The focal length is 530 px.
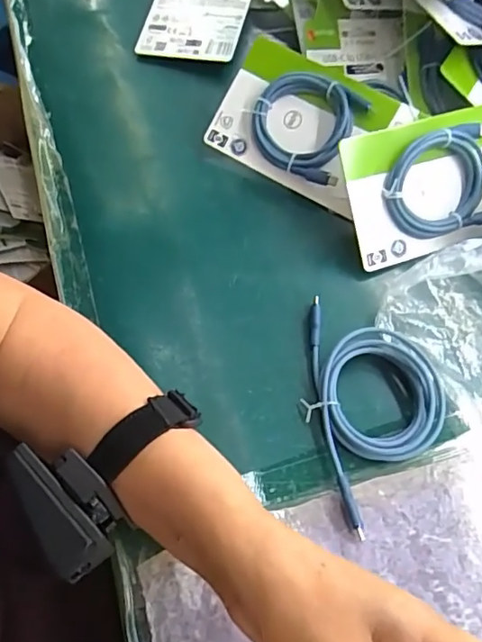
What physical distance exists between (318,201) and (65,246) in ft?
0.699

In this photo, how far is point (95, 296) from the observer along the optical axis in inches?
16.26

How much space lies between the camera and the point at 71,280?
41.3cm

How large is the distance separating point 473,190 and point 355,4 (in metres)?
0.192

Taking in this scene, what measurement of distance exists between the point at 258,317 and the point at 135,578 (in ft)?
0.646

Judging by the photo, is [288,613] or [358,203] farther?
[358,203]

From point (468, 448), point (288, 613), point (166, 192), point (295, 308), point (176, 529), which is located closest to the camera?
point (288, 613)

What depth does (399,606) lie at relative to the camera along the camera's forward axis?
21.4 cm

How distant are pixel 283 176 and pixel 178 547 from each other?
1.039 feet

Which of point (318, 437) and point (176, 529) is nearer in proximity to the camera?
point (176, 529)

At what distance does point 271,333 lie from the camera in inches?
15.58

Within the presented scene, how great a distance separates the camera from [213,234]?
0.445 m

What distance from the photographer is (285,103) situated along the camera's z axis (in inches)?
18.48

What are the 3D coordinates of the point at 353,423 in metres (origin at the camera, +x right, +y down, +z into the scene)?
(0.075, 0.070, 0.359)

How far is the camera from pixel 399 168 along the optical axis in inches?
15.93

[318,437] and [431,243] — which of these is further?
[431,243]

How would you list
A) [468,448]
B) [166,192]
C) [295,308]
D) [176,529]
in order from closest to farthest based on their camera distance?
[176,529] < [468,448] < [295,308] < [166,192]

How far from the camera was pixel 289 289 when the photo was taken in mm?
415

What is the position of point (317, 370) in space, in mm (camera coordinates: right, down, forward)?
(53, 35, 377)

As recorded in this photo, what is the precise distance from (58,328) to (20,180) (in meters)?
0.790

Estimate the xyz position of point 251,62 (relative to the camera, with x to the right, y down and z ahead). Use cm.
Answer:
(0.8, -22.2, 47.6)

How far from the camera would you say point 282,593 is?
0.704 ft

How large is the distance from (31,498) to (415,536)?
0.744 ft
